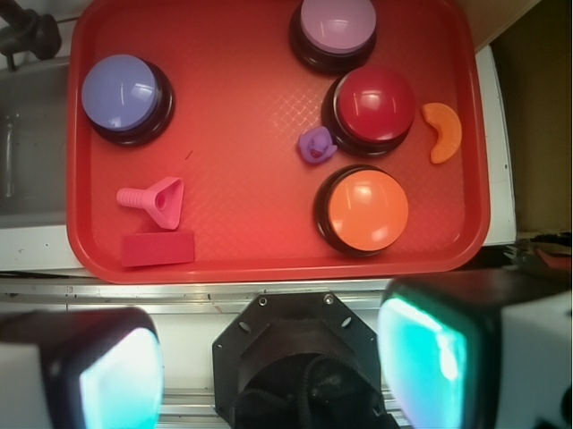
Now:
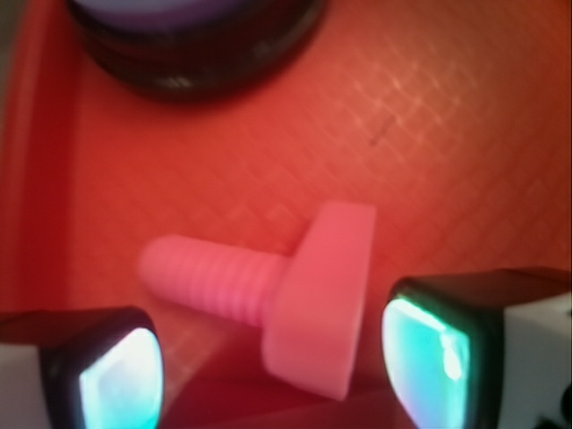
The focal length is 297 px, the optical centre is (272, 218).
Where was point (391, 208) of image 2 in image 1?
[191, 178]
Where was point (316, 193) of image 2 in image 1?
[169, 174]
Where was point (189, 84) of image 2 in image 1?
[131, 142]
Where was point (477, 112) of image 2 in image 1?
[218, 149]
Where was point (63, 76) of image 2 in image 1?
[86, 136]
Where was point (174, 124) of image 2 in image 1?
[125, 153]
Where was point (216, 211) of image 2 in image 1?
[139, 180]
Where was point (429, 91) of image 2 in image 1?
[204, 143]
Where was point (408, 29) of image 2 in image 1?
[199, 122]
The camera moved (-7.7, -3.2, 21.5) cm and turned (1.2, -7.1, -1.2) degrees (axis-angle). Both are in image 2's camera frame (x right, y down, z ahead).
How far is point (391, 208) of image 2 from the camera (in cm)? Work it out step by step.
Same point in image 1: (191, 178)
Lens distortion: small
Without the rotation = (191, 178) rotated by (-1.2, 7.1, 1.2) degrees = (230, 184)
Parallax in x = 230 - 391 = -161 px
Pixels from centre = 230 - 272 = -42 px
Depth = (focal length · move right - pixels from centre · move ahead) / parallax = (297 · (-7.7) - (-42) · 21.5) / (-161) = (-2286.9 - (-903)) / (-161) = -1383.9 / (-161) = 8.6 cm
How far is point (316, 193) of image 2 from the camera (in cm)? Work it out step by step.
Same point in image 1: (169, 174)
Lens distortion: small
Without the rotation = (169, 174) rotated by (-1.2, 7.1, 1.2) degrees = (210, 180)
Parallax in x = 210 - 316 = -106 px
Pixels from centre = 210 - 272 = -62 px
Depth = (focal length · move right - pixels from centre · move ahead) / parallax = (297 · (-7.7) - (-62) · 21.5) / (-106) = (-2286.9 - (-1333)) / (-106) = -953.9 / (-106) = 9.0 cm
